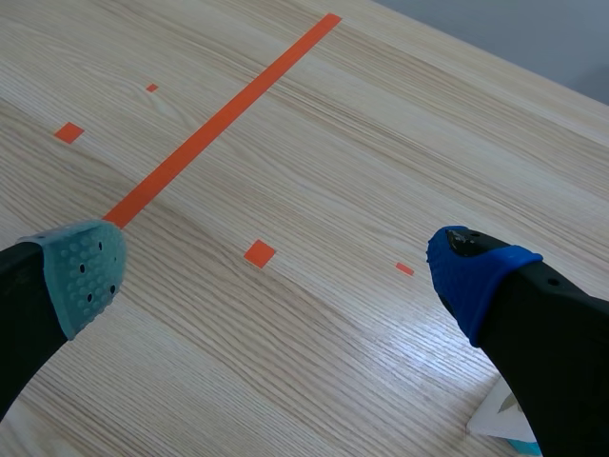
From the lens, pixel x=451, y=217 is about 340 mm away.
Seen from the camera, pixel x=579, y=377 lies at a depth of 65 mm.
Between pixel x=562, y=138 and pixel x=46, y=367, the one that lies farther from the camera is pixel x=562, y=138.
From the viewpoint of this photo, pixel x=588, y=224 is 352 mm away.
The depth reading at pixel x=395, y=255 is 315 mm.
